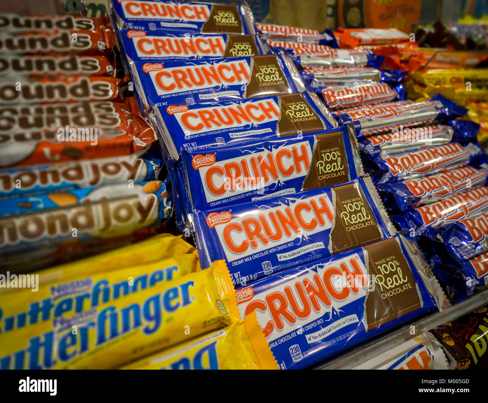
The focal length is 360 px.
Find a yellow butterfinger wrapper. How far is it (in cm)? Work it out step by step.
Location: (217, 351)
Edge pixels: (122, 367), (267, 342)
Size in pixels = √((267 - 122)² + (367 - 342)²) = 147 px
True size ≈ 9.0 cm
Distance = focal length · true size / size in pixels = 360 · 9.0 / 147 = 22.0 cm
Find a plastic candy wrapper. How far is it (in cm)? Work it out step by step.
Location: (341, 300)
Edge pixels: (240, 315), (431, 273)
Size in pixels = √((431 - 240)² + (315 - 273)²) = 196 px
True size ≈ 14.5 cm
Distance = focal length · true size / size in pixels = 360 · 14.5 / 196 = 26.6 cm
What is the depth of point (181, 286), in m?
0.232
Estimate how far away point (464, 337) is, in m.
0.285
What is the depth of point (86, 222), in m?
0.240
